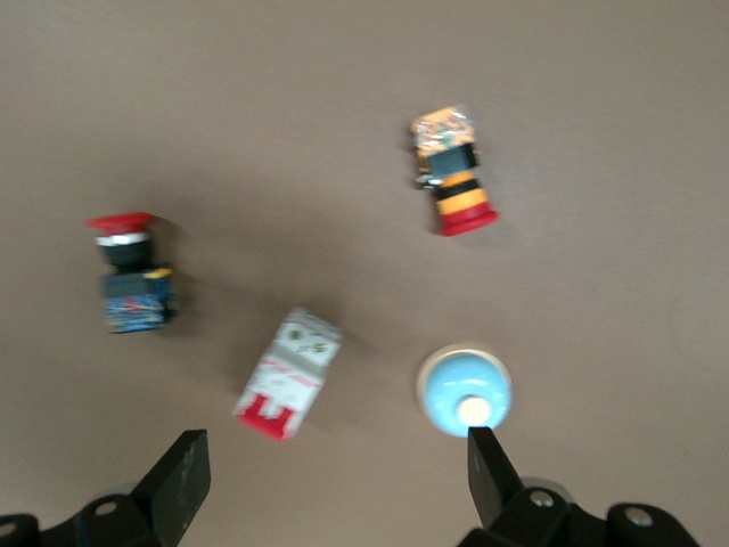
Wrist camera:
Let me know the depth of the orange-and-black stop button. Give it in cm. Leave out the unit. Answer 'unknown' if you can't see it. Answer: 27.3
Please estimate how far the white-and-red circuit breaker at pixel column 289, row 373 lies from the surface at column 646, row 90. Give it in cm. Leave out the unit. Answer 'unknown' if you can't see it. Answer: 29.3
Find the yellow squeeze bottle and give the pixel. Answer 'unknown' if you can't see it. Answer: unknown
